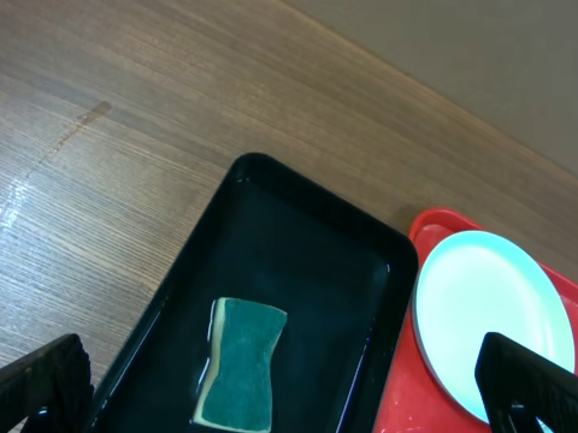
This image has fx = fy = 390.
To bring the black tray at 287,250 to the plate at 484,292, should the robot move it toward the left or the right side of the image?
right
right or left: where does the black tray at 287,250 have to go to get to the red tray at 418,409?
right
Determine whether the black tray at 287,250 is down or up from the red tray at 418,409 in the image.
up
